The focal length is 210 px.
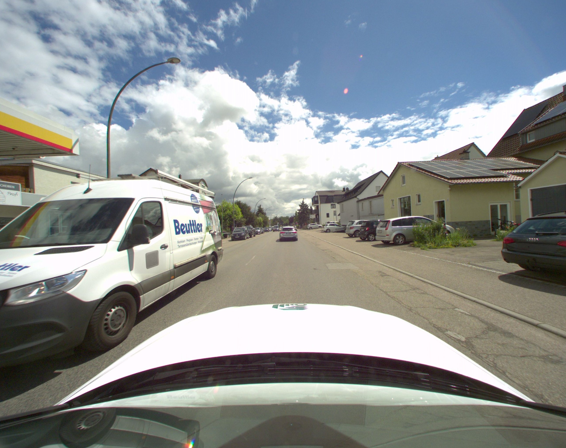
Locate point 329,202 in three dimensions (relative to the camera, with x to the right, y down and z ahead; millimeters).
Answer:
(14736, -6609, 66842)

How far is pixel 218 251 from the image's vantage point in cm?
740

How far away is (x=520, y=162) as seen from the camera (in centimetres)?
1627

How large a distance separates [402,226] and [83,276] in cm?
1308

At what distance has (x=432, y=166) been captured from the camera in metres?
16.3

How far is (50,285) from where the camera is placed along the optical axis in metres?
2.49

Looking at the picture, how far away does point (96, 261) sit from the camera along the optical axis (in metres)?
2.80

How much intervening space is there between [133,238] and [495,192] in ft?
64.6

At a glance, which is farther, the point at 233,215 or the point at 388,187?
the point at 233,215

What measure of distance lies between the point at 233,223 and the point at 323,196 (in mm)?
36319

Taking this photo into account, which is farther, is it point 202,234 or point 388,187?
point 388,187

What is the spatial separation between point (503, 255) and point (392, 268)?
8.91 ft

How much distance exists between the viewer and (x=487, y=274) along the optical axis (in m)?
5.29

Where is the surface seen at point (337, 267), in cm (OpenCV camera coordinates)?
(193, 149, 740)

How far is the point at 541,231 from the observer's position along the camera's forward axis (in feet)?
16.5

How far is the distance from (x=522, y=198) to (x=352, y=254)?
322 inches

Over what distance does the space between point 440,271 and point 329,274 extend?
3070mm

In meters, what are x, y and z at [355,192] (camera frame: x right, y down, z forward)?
(17.67, -7.49, 51.49)

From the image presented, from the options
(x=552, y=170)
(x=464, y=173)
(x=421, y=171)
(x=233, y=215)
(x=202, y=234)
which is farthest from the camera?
(x=233, y=215)

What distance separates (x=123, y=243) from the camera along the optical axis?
3227 millimetres

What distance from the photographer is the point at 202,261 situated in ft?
18.1

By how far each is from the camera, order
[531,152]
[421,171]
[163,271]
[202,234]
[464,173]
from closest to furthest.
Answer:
[163,271]
[202,234]
[464,173]
[421,171]
[531,152]

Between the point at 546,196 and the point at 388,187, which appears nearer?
the point at 546,196
